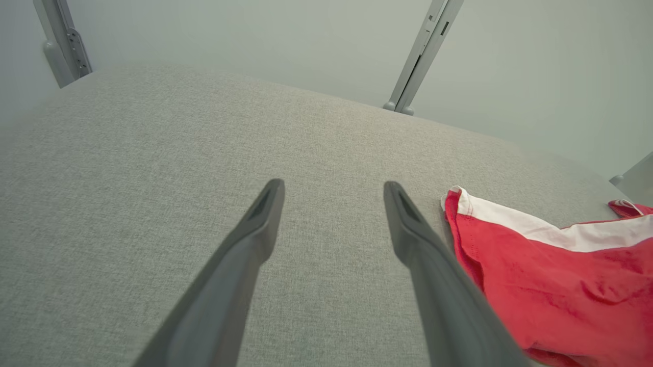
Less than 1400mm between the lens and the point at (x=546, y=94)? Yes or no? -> yes
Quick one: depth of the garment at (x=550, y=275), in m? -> approx. 0.247m
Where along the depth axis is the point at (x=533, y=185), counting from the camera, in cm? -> approx. 38.9cm
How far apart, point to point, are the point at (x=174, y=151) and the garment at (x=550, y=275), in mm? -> approx. 415mm
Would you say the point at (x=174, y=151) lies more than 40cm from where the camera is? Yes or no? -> no
